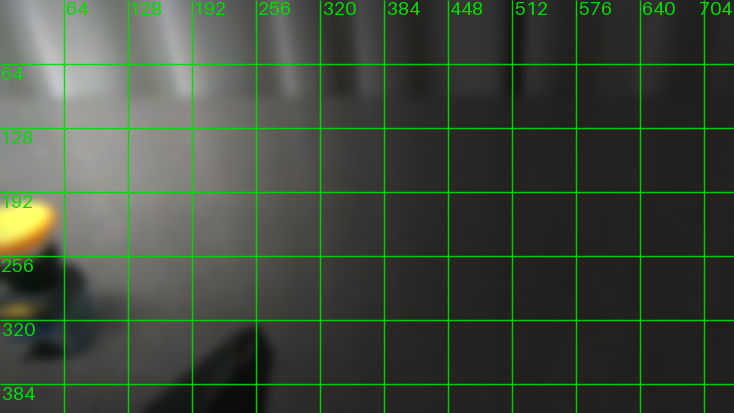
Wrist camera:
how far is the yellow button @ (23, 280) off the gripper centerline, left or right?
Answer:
left: 0.217 m
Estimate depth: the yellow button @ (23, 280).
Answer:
around 0.299 m
